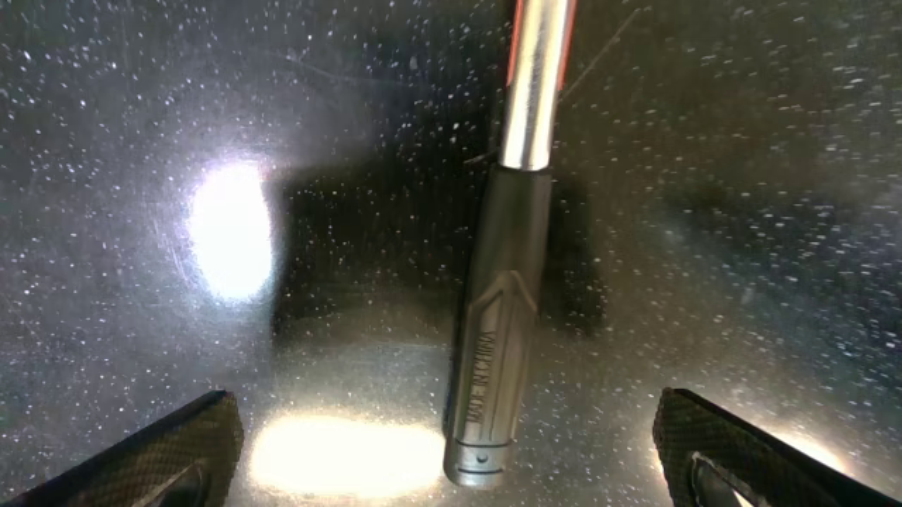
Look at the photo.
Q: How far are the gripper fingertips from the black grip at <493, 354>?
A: 0.014 meters
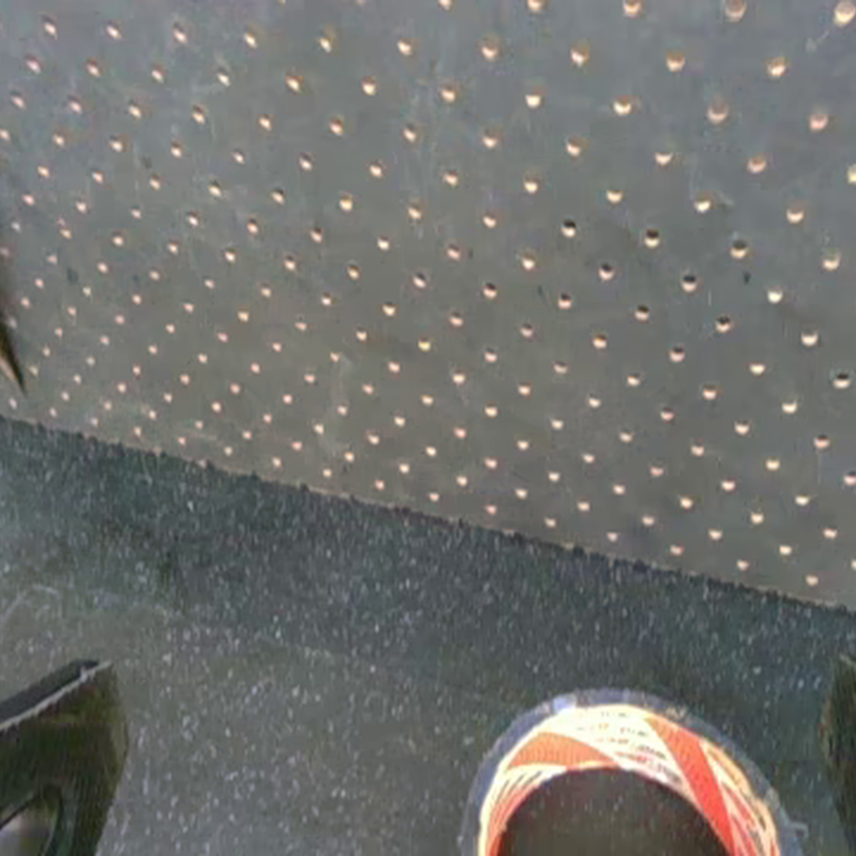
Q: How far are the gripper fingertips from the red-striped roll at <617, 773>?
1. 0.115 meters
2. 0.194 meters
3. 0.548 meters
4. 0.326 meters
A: 2. 0.194 meters
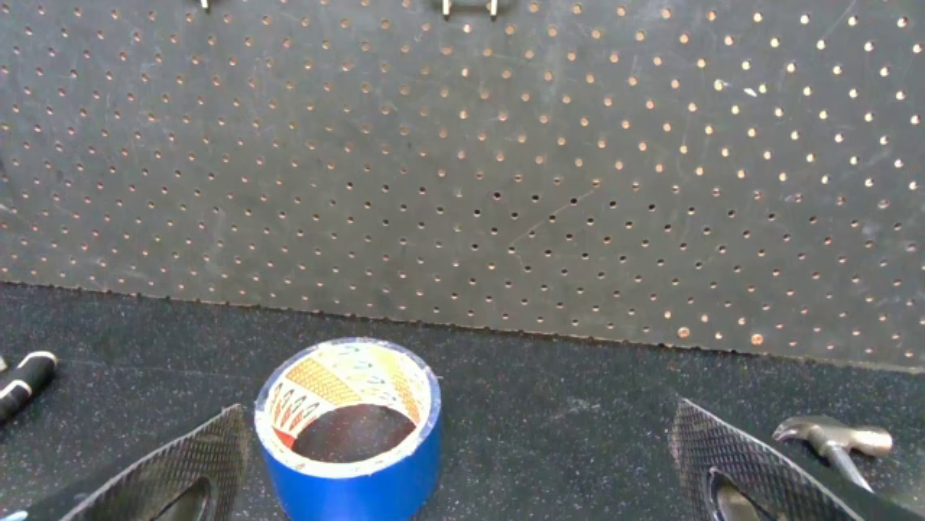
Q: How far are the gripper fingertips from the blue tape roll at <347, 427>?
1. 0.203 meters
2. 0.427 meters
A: 1. 0.203 meters
